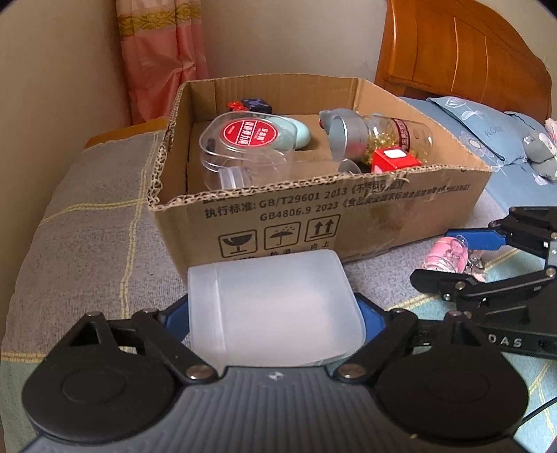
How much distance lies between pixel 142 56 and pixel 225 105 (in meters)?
0.431

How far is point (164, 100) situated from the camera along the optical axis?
0.586m

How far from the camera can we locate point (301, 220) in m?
0.135

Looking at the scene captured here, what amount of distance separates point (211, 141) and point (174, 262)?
0.320ft

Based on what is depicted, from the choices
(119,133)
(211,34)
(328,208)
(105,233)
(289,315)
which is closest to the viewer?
(289,315)

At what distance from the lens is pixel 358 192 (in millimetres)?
133

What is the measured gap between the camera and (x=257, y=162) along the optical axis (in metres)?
0.180

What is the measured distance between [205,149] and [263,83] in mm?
183

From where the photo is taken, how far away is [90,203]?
21.5 centimetres

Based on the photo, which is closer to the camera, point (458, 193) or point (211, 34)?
point (458, 193)

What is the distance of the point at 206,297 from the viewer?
116 millimetres

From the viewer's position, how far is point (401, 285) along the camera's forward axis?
175 mm

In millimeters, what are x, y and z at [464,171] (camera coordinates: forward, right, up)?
(144, 134, 44)

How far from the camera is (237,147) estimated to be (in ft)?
0.589

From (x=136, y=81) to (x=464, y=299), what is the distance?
31.11 inches

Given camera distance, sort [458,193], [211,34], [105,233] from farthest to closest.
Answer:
1. [211,34]
2. [105,233]
3. [458,193]

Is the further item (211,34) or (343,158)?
(211,34)

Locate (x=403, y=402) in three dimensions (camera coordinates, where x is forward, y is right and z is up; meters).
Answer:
(0.045, 0.030, -0.039)

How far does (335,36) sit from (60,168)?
1027mm

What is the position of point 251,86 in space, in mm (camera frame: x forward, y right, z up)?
(295, -31, 189)

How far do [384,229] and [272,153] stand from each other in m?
0.097

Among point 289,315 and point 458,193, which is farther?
point 458,193

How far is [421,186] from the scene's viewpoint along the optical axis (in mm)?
142
